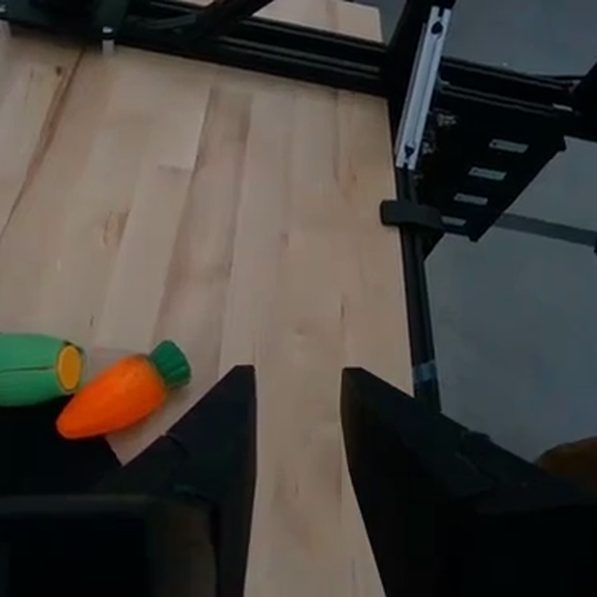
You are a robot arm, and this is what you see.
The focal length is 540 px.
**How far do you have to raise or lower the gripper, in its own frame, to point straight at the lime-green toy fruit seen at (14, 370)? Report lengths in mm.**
92 down

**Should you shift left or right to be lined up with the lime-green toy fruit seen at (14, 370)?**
left

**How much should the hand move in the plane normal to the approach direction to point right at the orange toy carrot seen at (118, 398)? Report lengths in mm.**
96 to the left and 117 down

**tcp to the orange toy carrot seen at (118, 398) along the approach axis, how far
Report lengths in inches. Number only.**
7.9

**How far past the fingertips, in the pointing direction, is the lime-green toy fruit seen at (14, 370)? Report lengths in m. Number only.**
0.191

